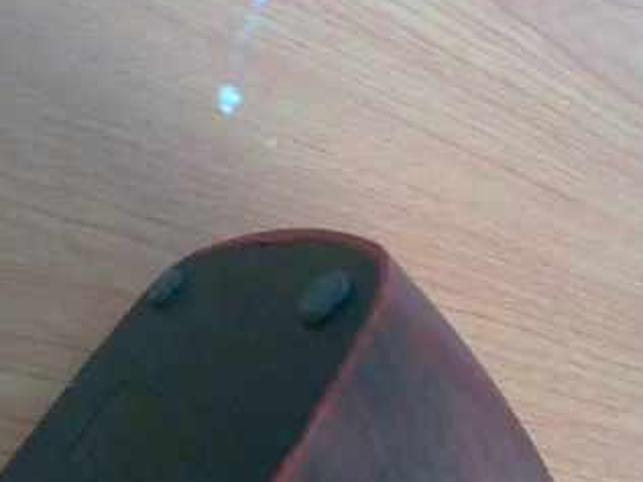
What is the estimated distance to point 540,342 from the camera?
0.851ft

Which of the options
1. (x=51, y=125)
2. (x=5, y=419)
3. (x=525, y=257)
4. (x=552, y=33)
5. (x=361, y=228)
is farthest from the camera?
(x=552, y=33)

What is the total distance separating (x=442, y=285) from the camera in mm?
245

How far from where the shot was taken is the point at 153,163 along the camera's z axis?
0.208 metres

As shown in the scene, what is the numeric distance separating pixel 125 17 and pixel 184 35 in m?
0.016

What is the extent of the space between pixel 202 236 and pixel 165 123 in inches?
1.22

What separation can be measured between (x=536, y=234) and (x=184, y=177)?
124 mm

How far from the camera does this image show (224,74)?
0.737ft

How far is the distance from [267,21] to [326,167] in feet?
0.147

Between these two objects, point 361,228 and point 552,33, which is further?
point 552,33

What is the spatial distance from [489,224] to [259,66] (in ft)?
0.291

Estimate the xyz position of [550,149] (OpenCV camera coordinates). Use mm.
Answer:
(80, -31, 282)

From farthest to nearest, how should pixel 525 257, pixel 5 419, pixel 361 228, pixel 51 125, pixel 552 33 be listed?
pixel 552 33 > pixel 525 257 > pixel 361 228 > pixel 51 125 > pixel 5 419

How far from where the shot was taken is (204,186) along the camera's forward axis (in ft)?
0.700

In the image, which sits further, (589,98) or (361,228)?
(589,98)

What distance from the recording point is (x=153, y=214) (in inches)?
8.05

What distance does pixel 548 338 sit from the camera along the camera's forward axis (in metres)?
0.261

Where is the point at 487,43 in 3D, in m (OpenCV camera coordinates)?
(0.056, -0.066, 0.278)

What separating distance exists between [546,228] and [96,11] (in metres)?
0.157

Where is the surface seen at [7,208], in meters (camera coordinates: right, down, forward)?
(-0.073, -0.007, 0.187)

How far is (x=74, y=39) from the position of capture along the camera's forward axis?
206 millimetres

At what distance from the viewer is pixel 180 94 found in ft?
0.710

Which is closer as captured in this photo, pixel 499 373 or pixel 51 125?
pixel 51 125
